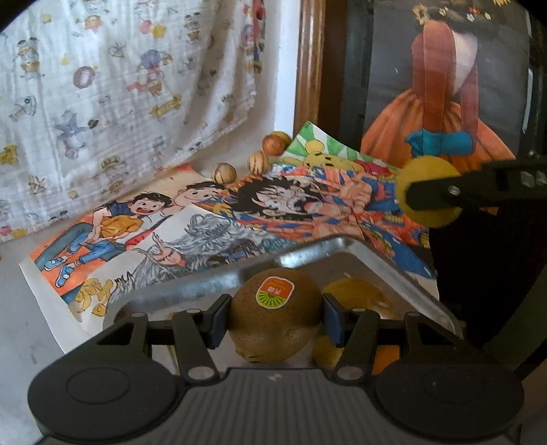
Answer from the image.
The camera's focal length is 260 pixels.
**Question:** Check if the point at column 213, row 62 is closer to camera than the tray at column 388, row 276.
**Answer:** No

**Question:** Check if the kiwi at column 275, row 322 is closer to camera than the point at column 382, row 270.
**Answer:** Yes

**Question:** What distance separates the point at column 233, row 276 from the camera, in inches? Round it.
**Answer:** 10 inches

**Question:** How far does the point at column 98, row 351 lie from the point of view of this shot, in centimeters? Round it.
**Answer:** 6 centimeters

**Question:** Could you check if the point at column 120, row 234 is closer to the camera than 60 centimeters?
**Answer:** Yes

